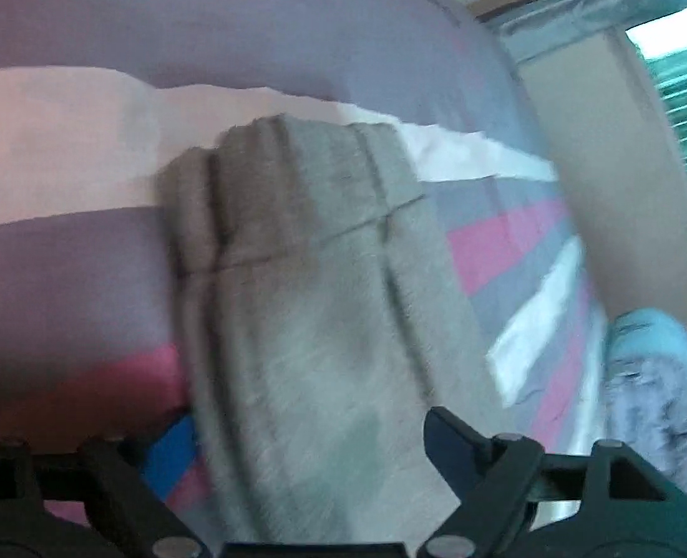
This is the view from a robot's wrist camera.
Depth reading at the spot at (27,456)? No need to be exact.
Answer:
73mm
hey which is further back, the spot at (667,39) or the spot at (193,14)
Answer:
The spot at (667,39)
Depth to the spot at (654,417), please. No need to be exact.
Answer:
774mm
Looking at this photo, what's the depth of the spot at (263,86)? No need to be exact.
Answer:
182mm
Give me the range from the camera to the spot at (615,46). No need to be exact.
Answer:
1274mm
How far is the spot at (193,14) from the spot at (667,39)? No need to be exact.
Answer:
1831mm
